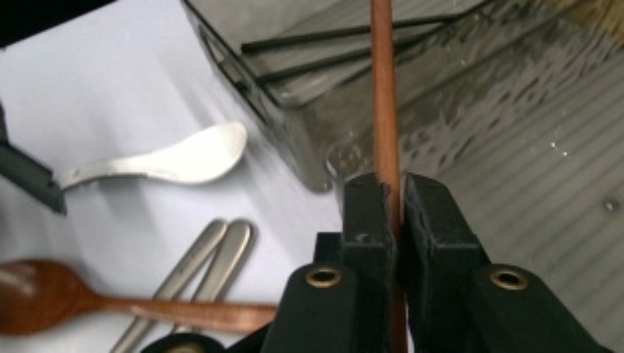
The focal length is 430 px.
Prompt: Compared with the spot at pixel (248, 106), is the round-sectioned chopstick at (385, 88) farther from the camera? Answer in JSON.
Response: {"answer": false}

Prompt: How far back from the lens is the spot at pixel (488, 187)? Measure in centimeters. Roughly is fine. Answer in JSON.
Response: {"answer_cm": 24}

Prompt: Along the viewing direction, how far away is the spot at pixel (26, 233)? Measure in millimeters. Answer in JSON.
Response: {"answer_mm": 280}

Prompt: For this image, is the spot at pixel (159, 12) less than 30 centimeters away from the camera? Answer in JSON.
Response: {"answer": false}

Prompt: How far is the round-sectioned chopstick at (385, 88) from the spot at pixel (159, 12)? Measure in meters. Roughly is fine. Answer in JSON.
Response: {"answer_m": 0.35}

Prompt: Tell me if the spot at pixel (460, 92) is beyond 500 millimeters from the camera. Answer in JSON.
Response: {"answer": false}

